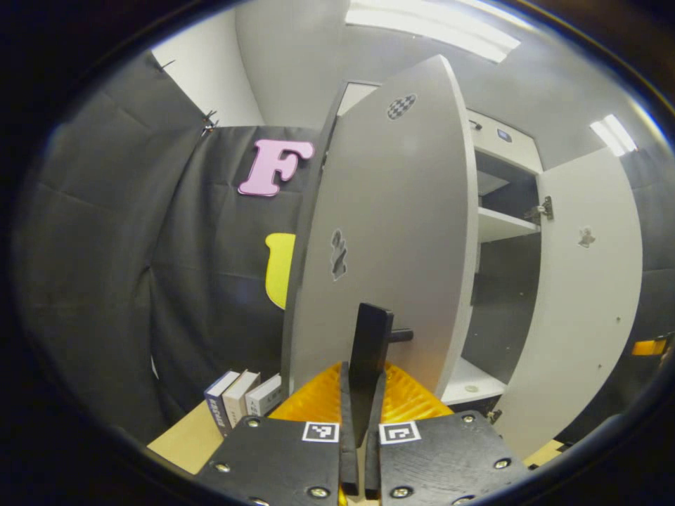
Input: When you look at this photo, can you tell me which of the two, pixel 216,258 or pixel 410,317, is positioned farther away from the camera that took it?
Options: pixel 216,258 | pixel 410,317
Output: pixel 216,258
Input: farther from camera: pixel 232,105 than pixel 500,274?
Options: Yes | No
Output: Yes
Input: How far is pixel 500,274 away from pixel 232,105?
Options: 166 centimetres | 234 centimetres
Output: 234 centimetres
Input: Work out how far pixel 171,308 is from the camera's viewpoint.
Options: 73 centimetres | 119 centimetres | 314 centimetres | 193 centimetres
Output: 73 centimetres
